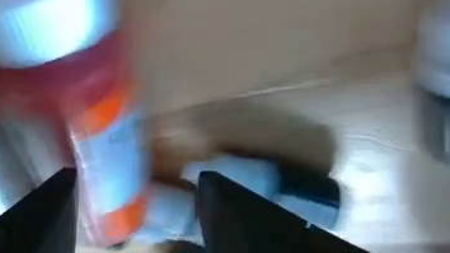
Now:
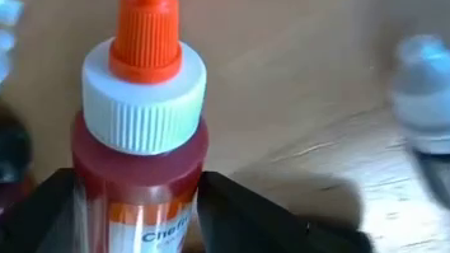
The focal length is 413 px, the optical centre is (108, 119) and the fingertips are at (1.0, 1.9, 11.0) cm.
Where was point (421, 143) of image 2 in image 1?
[442, 83]
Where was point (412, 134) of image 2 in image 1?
[435, 72]
